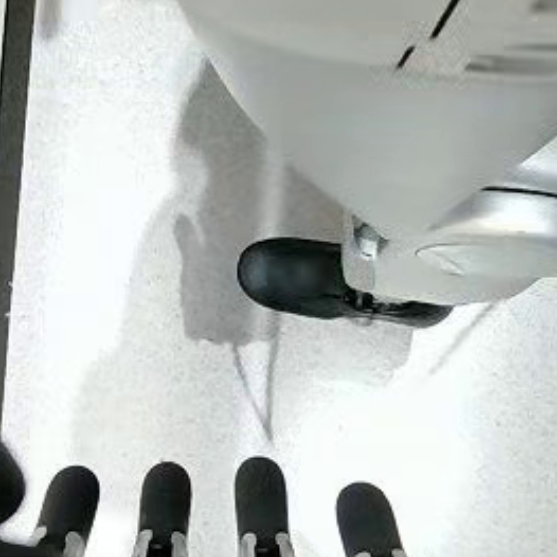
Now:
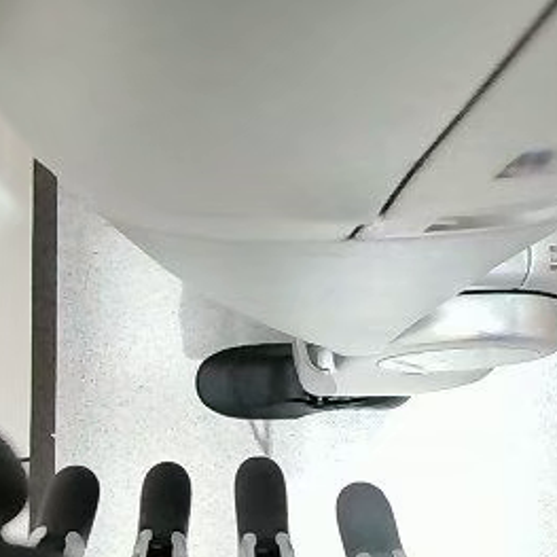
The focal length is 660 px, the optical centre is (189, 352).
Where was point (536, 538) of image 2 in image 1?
[452, 408]
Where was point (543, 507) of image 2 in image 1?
[462, 380]
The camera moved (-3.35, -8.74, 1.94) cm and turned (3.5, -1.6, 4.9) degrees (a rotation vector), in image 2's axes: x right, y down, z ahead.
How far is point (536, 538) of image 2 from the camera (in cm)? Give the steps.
Match in image 1: (452, 408)
Lens distortion: too large to triangulate
Estimated depth ≈ 54.3 cm
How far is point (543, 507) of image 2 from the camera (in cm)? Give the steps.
Match in image 1: (462, 380)
Lens distortion: too large to triangulate
Estimated depth ≈ 54.6 cm
